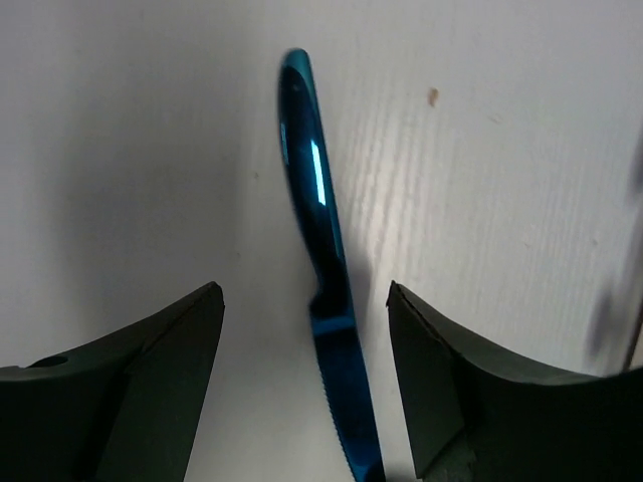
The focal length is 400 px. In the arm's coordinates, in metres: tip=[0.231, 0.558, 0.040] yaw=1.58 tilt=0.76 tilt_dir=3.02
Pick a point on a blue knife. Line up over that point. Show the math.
Blue knife: pixel (319, 231)
Spot straight below the gripper: (301, 279)
Offset right in the picture ≈ 0.008 m
Offset up in the picture ≈ 0.021 m
Picture right, in the arm's axes = (cos(yaw), sin(yaw)) = (cos(1.58), sin(1.58)) = (-0.009, 1.000)
Picture up, in the arm's axes = (-sin(yaw), cos(yaw)) = (-1.000, -0.009)
Move = offset right * picture right + offset up * picture up = 0.008 * (-0.009, 1.000) + 0.021 * (-1.000, -0.009) = (-0.021, 0.008) m
Target = tip + move = (0.231, 0.558) + (-0.021, 0.008) = (0.210, 0.566) m
Distance to move = sqrt((-0.021)^2 + 0.008^2) = 0.022 m
Lined up before the move (within 0.02 m)? 0.022 >= 0.02, so no
